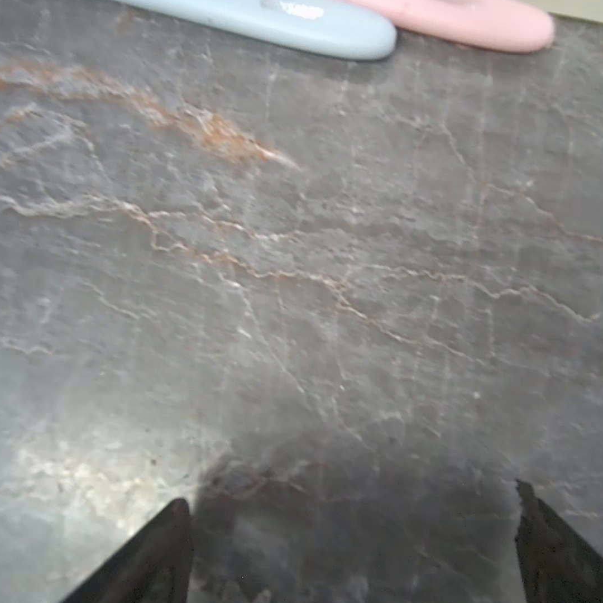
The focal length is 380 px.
The horizontal and vertical correction to target the pink toothbrush is 0.03 m right and 0.11 m up.
For the fingertips to be even with the pink toothbrush, the arm must advance 0.08 m.
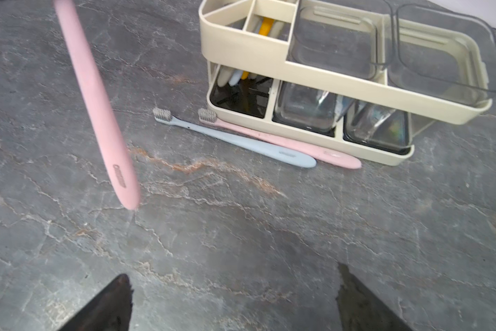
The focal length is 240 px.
For the fingertips to be even with the pink toothbrush seen at (339, 159), the arm must advance 0.16 m.
